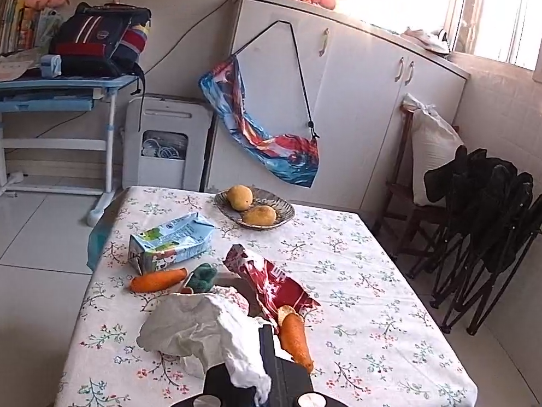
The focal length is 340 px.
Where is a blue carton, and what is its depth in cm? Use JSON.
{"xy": [183, 239], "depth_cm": 47.1}
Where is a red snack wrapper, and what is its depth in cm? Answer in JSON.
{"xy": [274, 288], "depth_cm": 44.6}
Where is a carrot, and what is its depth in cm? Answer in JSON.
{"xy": [155, 281], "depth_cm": 41.3}
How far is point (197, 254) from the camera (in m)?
0.490
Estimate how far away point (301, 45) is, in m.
1.192
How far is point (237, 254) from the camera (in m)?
0.443
